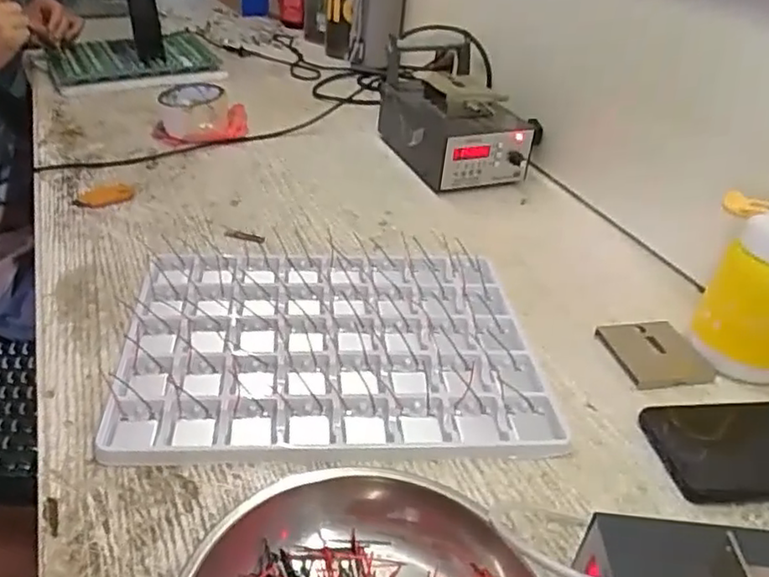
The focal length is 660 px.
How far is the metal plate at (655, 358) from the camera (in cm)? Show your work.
Opposite edges: (595, 331), (715, 376)
Physical span ≈ 10.3 cm
Apparent span = √((715 - 595)² + (376 - 331)²) = 128 px
Distance = focal length · physical span / apparent span = 660 · 10.3 / 128 = 53.1 cm
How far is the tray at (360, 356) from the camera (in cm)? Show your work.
Opposite edges: (94, 438), (570, 438)
Physical span ≈ 37.3 cm
Apparent span = 570 - 94 = 476 px
Distance = focal length · physical span / apparent span = 660 · 37.3 / 476 = 51.7 cm
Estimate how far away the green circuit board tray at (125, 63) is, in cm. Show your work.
Opposite edges: (48, 71), (215, 54)
Physical span ≈ 26.1 cm
Apparent span = √((215 - 48)² + (71 - 54)²) = 168 px
Distance = focal length · physical span / apparent span = 660 · 26.1 / 168 = 102.5 cm
